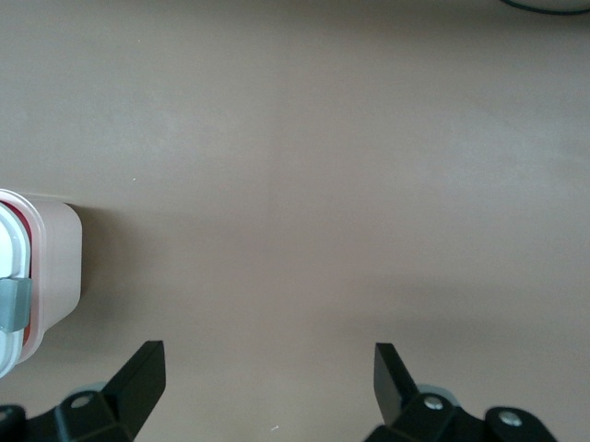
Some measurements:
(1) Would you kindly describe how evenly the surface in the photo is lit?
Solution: The lighting is soft but uneven, with the top edge looking darker and some gentle shadows on the surface.
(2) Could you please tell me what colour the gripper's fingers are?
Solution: Black
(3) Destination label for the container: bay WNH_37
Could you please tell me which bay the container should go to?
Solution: The container should go to bay WNH_37.
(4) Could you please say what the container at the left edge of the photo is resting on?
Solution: The container is resting on a plain greyish-beige surface.
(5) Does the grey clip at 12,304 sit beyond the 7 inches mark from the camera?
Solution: yes
